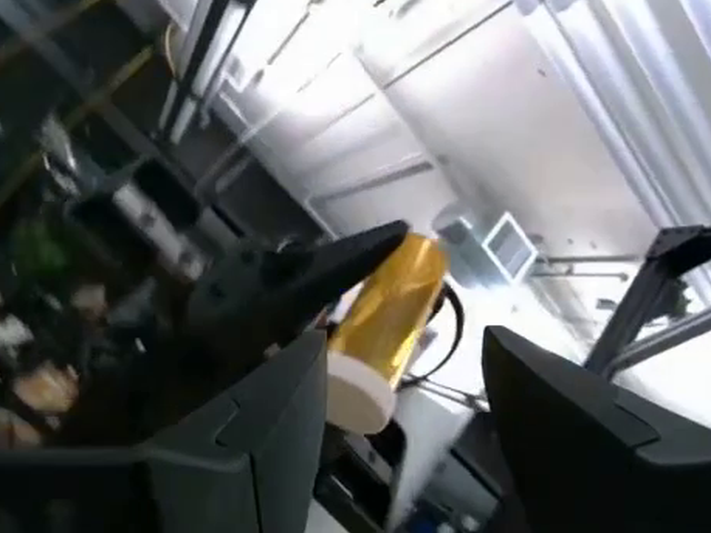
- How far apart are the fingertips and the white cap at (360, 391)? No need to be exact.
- 2 centimeters
